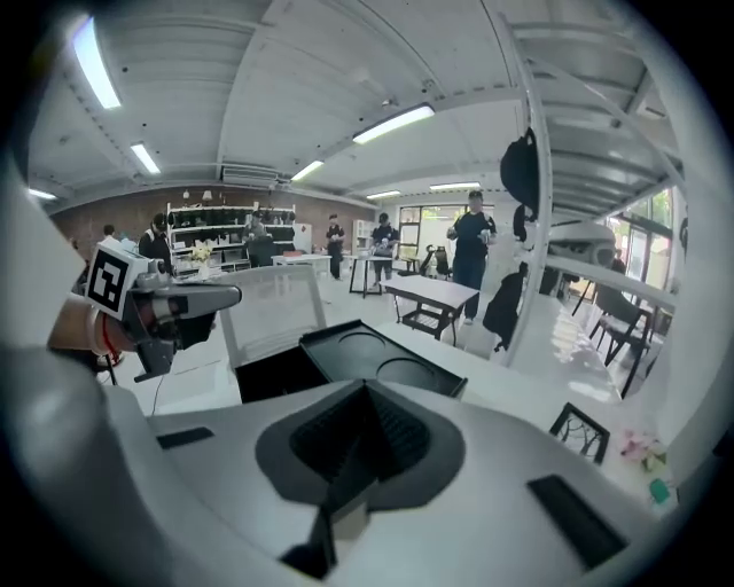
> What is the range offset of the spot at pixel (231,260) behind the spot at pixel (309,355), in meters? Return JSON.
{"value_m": 3.09}
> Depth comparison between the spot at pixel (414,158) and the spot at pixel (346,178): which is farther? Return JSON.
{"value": "spot at pixel (346,178)"}
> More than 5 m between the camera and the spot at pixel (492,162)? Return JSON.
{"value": false}
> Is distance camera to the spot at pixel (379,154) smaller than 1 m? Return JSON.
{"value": false}
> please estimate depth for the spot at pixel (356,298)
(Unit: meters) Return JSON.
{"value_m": 3.43}
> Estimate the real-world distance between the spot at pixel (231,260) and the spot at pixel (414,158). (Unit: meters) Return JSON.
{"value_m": 4.77}
